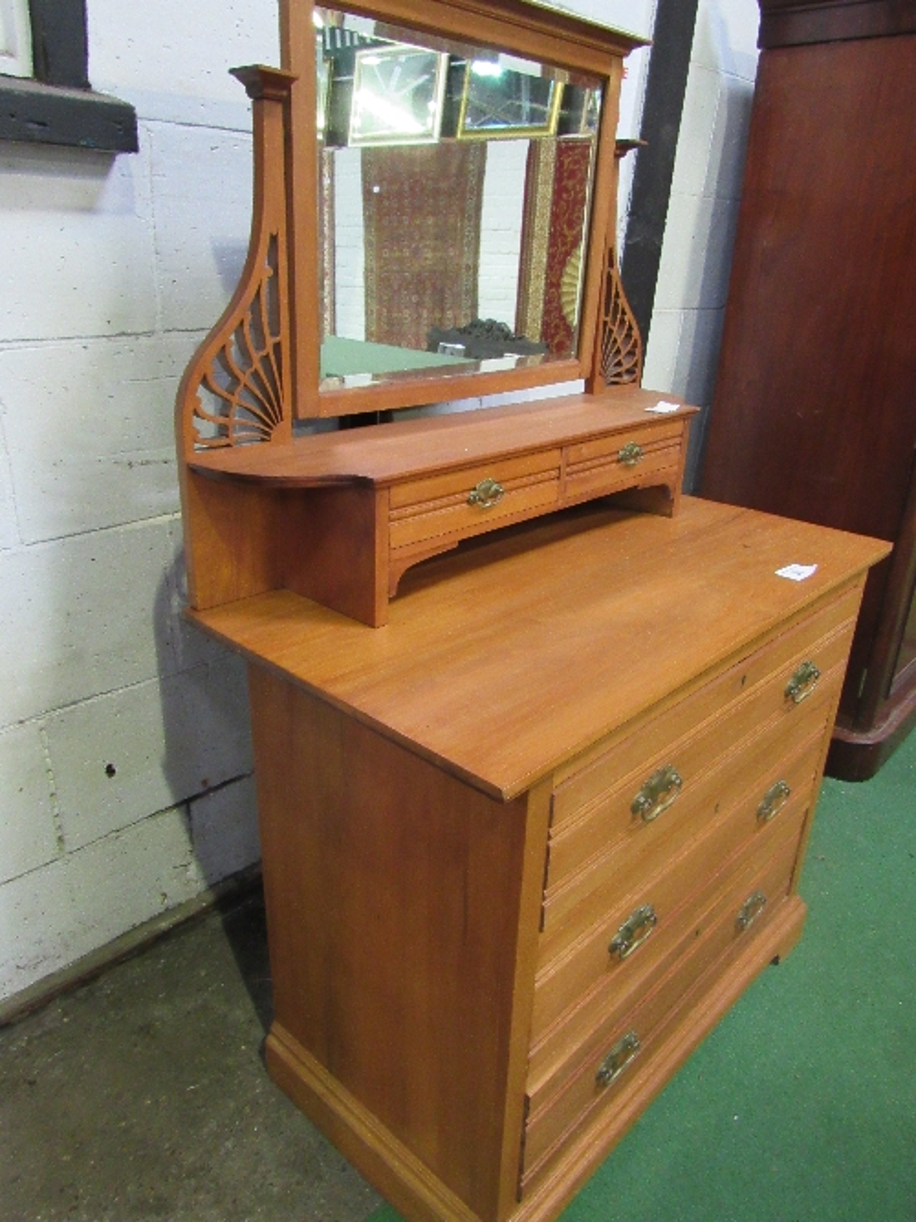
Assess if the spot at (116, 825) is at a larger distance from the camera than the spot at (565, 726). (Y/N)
Y
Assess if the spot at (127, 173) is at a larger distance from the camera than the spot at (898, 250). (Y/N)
N
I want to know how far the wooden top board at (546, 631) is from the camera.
Roughly 1.70 m
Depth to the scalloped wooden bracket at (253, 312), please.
Roughly 1.72 m
